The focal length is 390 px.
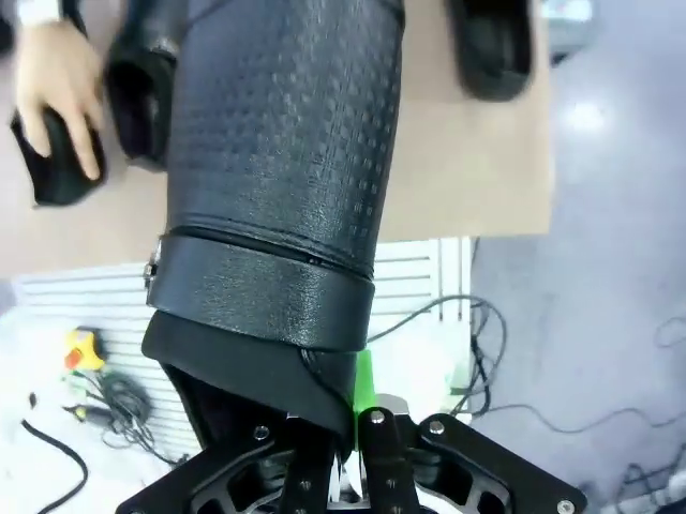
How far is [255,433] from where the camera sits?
0.099 m

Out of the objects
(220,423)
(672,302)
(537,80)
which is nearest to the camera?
(220,423)

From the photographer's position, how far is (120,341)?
2.398 ft

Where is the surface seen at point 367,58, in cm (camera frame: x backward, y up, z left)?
(-9.3, 5.5, -0.6)

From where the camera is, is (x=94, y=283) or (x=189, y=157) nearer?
(x=189, y=157)

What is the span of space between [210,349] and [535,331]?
1573 millimetres

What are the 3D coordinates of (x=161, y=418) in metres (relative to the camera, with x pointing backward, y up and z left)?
(-0.811, -0.366, 0.438)

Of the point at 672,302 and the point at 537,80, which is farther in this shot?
the point at 672,302

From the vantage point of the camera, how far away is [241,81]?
95 mm

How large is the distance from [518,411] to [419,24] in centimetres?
172.3

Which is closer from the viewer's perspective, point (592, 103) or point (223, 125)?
point (223, 125)

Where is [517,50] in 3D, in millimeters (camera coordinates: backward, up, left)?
(-261, 174, -140)

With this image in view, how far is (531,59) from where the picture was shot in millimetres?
249

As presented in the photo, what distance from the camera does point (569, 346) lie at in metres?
1.430

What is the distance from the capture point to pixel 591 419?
5.126 feet

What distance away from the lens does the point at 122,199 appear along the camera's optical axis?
444 millimetres

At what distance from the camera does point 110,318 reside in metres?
0.711

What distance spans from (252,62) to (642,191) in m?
1.586

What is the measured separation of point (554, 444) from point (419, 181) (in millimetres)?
1900

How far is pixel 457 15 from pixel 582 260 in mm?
1331

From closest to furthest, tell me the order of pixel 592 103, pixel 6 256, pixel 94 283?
1. pixel 6 256
2. pixel 94 283
3. pixel 592 103

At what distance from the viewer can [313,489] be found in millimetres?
79

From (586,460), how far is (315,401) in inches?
92.09
